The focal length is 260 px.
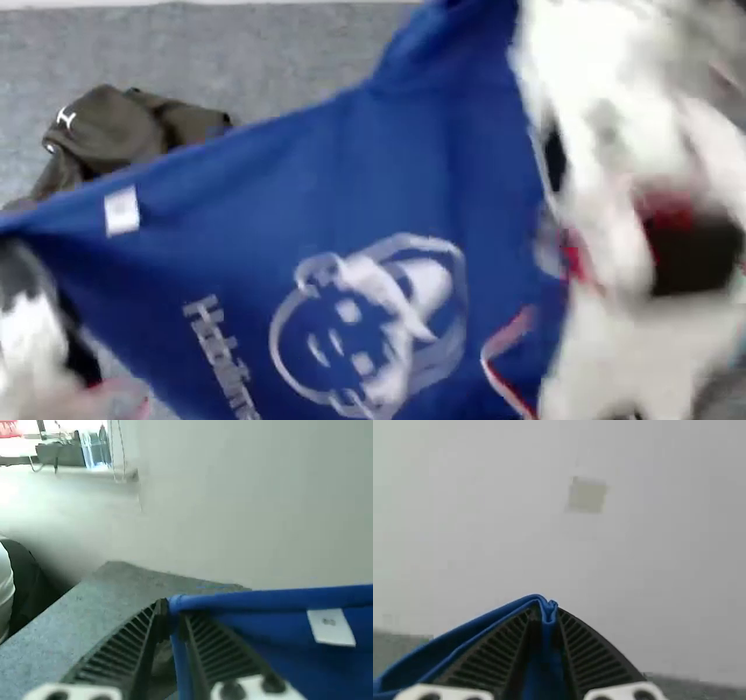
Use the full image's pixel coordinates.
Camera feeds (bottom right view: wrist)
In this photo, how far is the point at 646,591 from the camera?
461 millimetres

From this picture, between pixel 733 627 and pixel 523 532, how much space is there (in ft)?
1.317

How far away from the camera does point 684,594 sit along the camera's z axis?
0.452 meters

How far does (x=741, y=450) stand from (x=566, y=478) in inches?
10.21

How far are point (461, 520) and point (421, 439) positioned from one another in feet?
0.475

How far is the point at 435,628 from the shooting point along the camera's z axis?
584 millimetres

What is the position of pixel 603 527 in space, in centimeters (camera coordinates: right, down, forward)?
(7.8, -5.0, 44.1)

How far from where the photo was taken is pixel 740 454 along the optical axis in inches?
15.30

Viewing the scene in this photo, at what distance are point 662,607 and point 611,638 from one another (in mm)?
112

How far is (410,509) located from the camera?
0.488m

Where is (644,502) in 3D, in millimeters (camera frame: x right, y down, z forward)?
(138, -87, 420)

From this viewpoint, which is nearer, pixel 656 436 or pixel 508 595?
pixel 656 436

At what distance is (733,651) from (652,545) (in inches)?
9.81

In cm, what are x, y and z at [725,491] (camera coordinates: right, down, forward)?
(25.5, -9.9, 40.2)

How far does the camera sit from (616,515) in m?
0.432

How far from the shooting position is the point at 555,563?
1.566ft

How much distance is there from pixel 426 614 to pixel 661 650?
0.484 m

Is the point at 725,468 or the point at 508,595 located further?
the point at 508,595

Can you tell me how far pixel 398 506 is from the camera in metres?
0.490

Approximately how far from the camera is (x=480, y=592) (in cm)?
52.9
